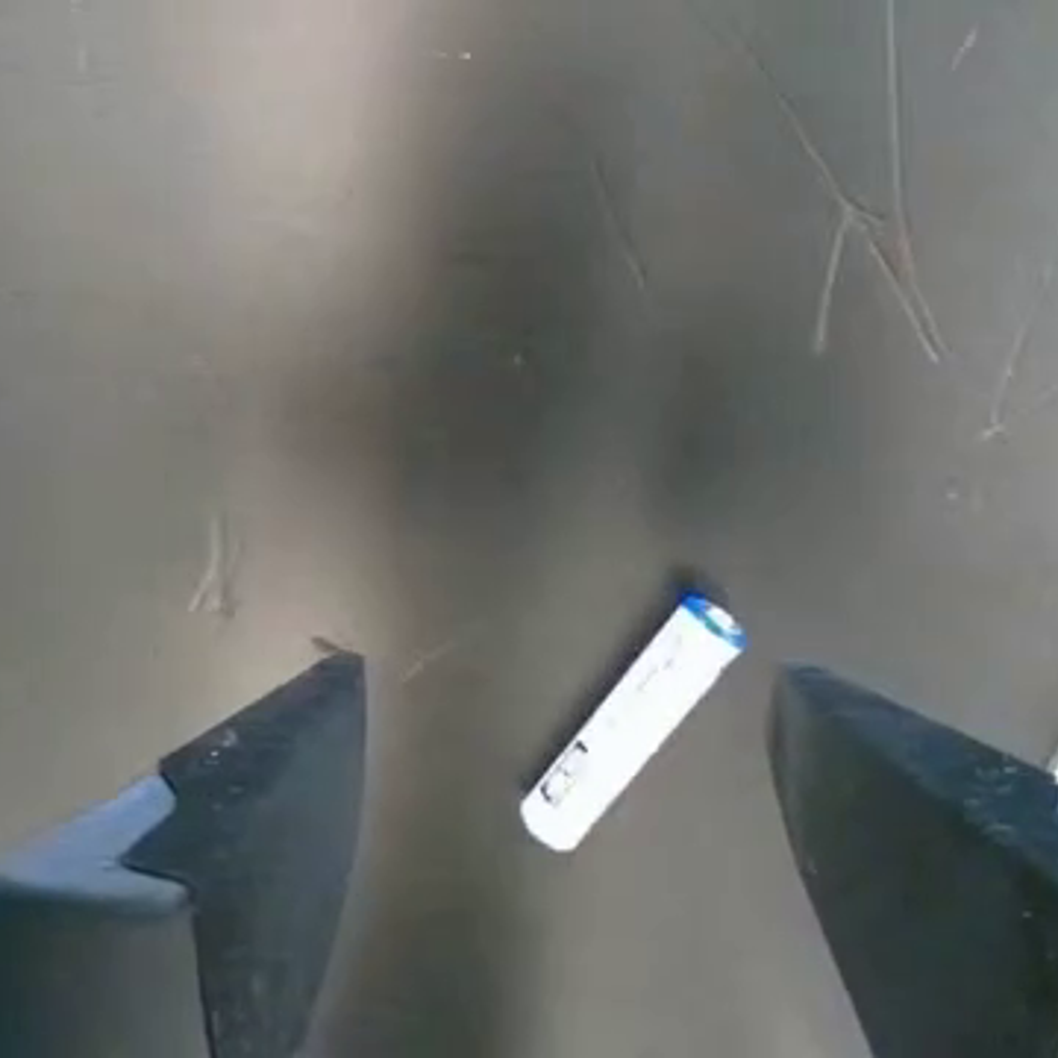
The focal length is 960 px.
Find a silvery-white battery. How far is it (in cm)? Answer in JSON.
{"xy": [630, 724], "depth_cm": 14.4}
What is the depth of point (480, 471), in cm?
13.4
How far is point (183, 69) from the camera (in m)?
0.117
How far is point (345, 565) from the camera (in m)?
0.140
